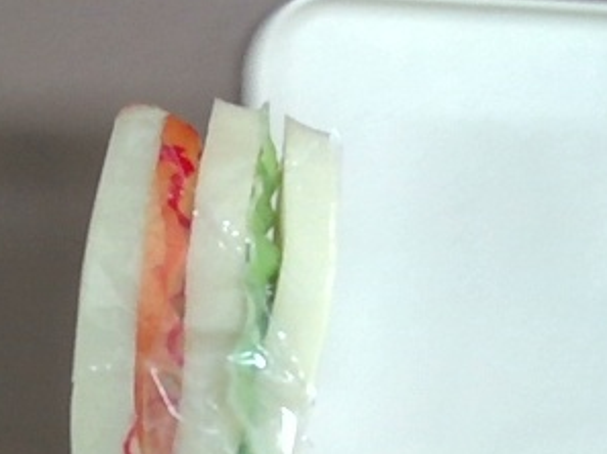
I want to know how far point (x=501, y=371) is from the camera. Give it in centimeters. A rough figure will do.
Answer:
Roughly 36 cm.
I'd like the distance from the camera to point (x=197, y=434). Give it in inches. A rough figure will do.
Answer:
About 5 in.
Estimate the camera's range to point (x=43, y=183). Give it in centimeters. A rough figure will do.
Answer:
That's 33 cm.
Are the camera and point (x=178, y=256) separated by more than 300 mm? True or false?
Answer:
False.
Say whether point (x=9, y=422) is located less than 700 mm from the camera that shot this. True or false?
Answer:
True.
